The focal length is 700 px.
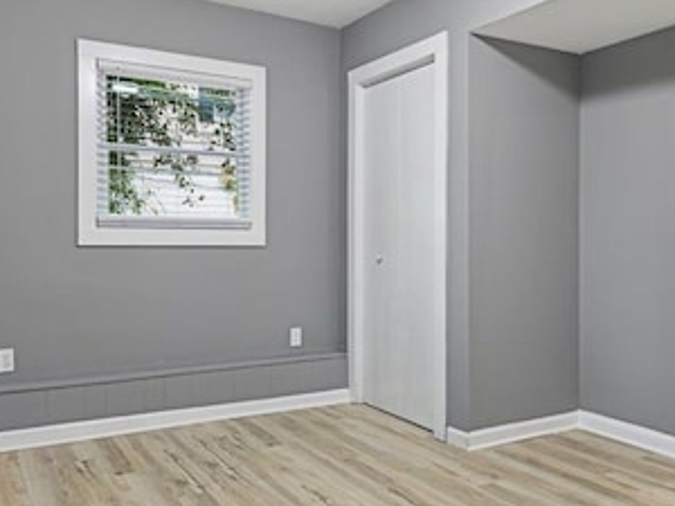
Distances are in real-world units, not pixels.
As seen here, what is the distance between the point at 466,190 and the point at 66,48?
7.69 feet

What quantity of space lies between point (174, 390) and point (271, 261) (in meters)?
1.02

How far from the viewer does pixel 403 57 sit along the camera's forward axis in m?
4.09

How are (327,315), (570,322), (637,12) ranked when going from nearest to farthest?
(637,12) < (570,322) < (327,315)

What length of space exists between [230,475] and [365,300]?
1641 mm

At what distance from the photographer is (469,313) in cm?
365

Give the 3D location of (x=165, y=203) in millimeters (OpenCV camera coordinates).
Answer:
(-1032, -302, 4324)

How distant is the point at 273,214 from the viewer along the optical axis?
462cm

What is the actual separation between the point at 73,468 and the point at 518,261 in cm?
247

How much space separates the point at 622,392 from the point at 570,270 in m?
0.73

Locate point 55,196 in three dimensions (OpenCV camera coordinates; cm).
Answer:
(-154, -31, 397)

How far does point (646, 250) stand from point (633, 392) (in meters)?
0.76

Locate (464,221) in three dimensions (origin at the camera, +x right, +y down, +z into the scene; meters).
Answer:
(0.67, -0.17, 3.65)

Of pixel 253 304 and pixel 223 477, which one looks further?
pixel 253 304

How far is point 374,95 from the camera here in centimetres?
448

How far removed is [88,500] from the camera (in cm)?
300

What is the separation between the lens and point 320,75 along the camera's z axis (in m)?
4.77

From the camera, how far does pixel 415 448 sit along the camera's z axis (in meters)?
3.67

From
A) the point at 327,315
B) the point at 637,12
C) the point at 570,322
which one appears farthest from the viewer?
the point at 327,315

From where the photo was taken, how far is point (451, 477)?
3.20m

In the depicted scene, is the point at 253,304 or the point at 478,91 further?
the point at 253,304

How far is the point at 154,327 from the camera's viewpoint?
4.24 metres
